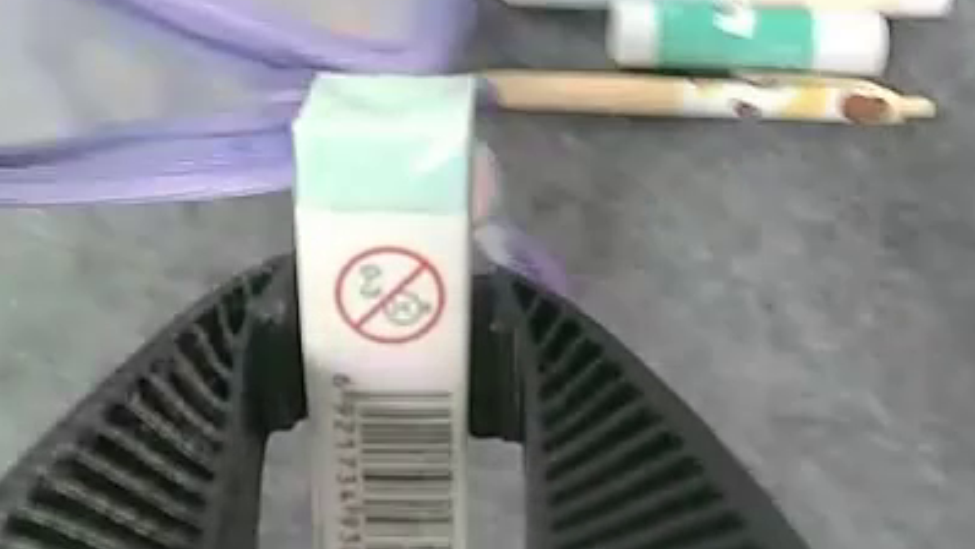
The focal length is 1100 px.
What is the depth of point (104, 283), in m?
0.34
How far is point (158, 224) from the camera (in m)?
0.35
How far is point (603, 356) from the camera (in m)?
0.11
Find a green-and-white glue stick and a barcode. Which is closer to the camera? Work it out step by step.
Green-and-white glue stick: pixel (657, 33), depth ~ 34.0 cm
Barcode: pixel (402, 430), depth ~ 12.5 cm
Depths: 12.5 < 34.0
Closer to the camera: barcode
